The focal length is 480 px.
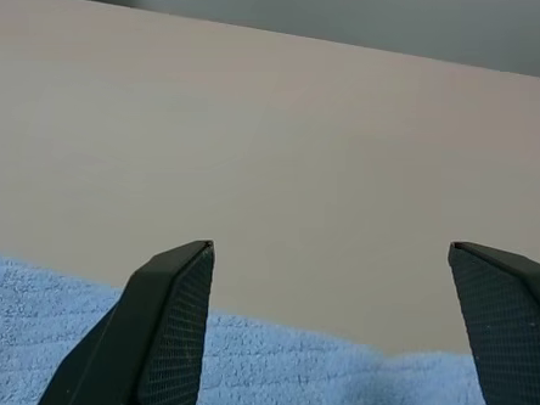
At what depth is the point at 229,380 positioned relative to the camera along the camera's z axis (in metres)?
0.143

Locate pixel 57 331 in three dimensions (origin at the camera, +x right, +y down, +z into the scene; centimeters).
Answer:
(-7.0, 4.2, 15.7)

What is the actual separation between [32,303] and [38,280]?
0.55 inches

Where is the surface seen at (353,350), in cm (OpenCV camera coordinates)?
(2.7, 4.8, 15.3)

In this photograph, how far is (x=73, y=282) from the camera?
18.0 centimetres

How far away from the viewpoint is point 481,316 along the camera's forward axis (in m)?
0.088

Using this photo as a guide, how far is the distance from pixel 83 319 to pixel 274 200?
0.118 metres

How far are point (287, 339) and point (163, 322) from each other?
9.8 cm

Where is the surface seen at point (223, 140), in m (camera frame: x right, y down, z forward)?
(-0.029, -0.039, 0.303)

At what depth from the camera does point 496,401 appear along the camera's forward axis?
81 millimetres

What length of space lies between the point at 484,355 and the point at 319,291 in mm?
107

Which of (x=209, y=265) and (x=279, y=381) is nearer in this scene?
(x=209, y=265)

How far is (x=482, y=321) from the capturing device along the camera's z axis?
0.088 metres

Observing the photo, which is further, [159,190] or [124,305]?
[159,190]

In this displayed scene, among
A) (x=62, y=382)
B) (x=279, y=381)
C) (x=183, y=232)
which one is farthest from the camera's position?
(x=183, y=232)

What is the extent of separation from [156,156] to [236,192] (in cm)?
6.1

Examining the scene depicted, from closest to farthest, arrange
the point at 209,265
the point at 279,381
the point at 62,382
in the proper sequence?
the point at 62,382 → the point at 209,265 → the point at 279,381

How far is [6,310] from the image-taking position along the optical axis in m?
0.160

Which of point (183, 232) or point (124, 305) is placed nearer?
point (124, 305)

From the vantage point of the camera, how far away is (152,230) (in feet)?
0.741

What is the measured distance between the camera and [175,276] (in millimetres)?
76

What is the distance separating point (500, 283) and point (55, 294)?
0.485 feet

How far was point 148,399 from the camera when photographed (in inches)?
2.42
